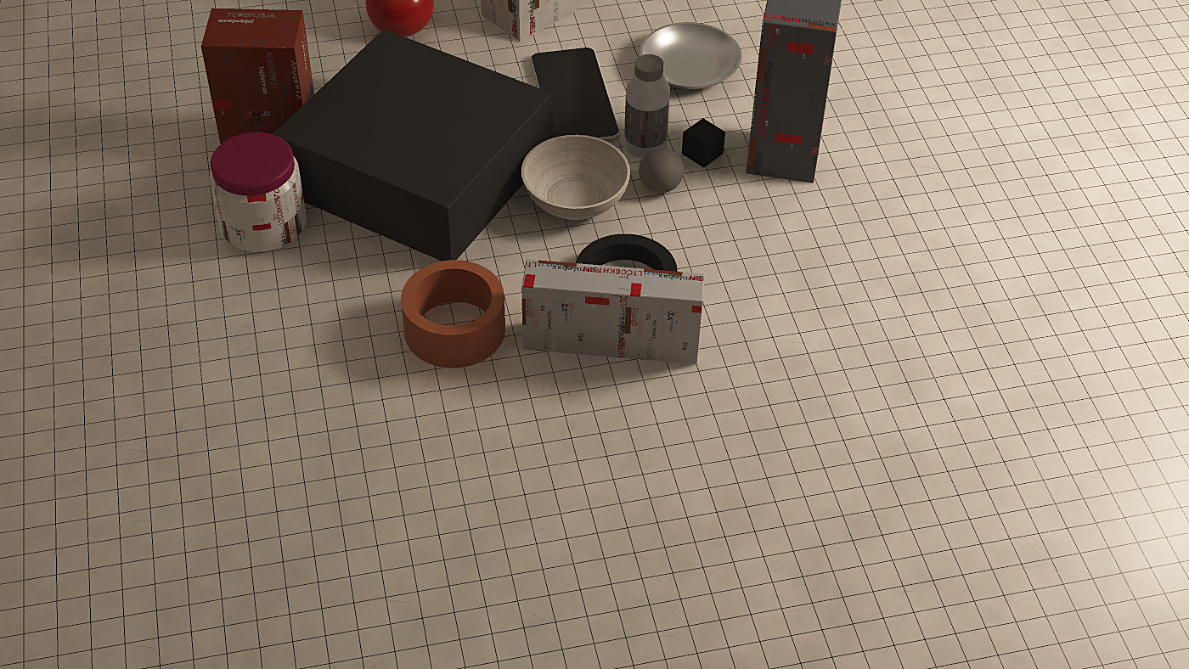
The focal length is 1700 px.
Question: depth of the surface at (x=311, y=422)
In metres, please.
Answer: 1.60

Question: Tell me the distance from the viewpoint to the box at pixel (x=791, y=87). In metres, please.
Answer: 1.74

Question: The bowl at pixel (x=575, y=176) is how far from the camera, in metres?
Answer: 1.83

Question: Report the depth value at the surface at (x=503, y=250). In metres, please.
Answer: 1.76

Question: From the camera, how far is the surface at (x=594, y=177), in metres?
Answer: 1.82

Question: What's the depth to the surface at (x=680, y=317), in metres?
Answer: 1.61

Question: For the log: distance between the box at pixel (x=791, y=87) and the surface at (x=311, y=422), in metres?
Answer: 0.59

Question: Find the distance between the surface at (x=260, y=180) and the camera. In metres, please.
Answer: 1.69

